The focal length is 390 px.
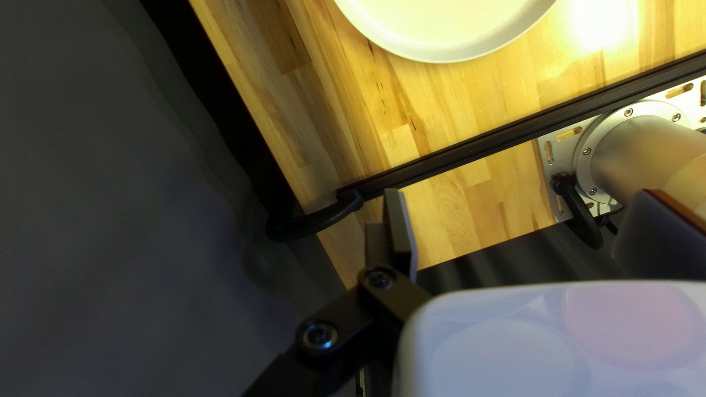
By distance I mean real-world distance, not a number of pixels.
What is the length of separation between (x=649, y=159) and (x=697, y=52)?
5.91 inches

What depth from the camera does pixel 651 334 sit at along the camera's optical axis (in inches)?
2.70

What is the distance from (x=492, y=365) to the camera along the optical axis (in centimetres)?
6.6

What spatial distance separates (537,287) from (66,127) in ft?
1.249

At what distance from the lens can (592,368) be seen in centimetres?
6.3

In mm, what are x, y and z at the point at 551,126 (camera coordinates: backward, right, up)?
(-432, 219, 90)

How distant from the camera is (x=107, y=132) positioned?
36.3cm

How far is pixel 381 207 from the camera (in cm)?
47.6

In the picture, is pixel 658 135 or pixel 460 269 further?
pixel 460 269

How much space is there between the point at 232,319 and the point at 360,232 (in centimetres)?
18.3

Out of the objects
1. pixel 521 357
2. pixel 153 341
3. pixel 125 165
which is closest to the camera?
pixel 521 357

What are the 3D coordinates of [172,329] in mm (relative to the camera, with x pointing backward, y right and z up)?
(-348, -159, -107)

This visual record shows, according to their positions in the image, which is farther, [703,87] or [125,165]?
[703,87]

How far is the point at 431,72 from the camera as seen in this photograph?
16.08 inches

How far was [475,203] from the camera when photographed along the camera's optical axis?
1.583 ft

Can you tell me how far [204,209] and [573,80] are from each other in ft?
1.393

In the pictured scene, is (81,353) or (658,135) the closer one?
(81,353)

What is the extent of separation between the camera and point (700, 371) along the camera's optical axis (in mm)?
63

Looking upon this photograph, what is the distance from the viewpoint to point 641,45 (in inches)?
15.80

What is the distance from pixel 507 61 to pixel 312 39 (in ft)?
0.660

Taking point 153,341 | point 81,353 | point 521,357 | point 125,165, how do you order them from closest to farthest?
point 521,357
point 81,353
point 153,341
point 125,165

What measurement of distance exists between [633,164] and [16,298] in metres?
0.513

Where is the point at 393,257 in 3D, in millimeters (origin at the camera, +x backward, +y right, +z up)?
(-109, 12, -14)
